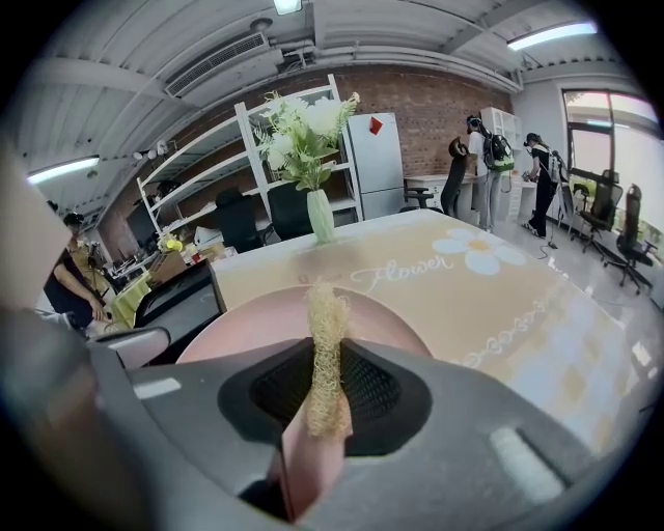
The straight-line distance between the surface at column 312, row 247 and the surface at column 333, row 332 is 0.29 m.
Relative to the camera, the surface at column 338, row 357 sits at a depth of 0.10 m.
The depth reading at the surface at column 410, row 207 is 1.58 m.
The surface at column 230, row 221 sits 1.43 m from the camera.
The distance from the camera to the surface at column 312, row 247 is 0.38 m.
